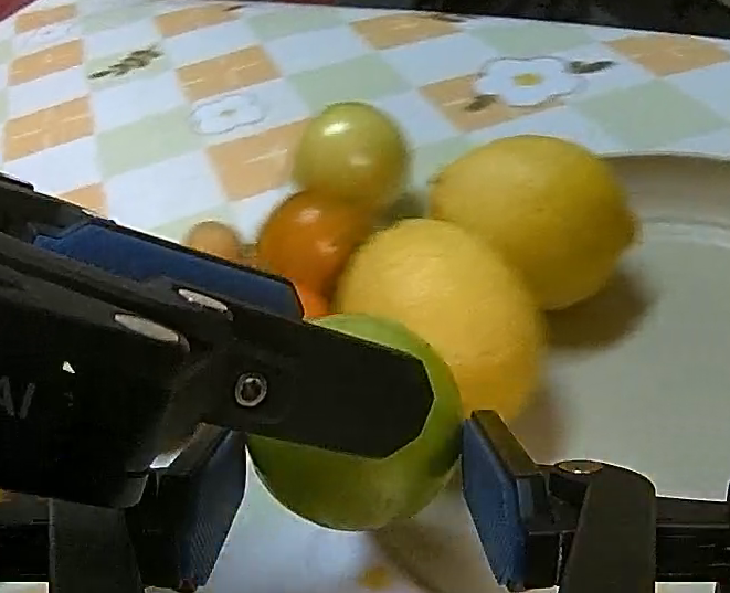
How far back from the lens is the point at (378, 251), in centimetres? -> 22.6 cm
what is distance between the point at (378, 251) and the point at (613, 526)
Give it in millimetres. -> 146 mm
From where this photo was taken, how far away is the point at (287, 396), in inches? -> 4.6 in
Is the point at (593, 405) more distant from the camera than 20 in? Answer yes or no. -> No
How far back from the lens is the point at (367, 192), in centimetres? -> 30.2 cm
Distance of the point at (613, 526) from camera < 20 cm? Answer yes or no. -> Yes
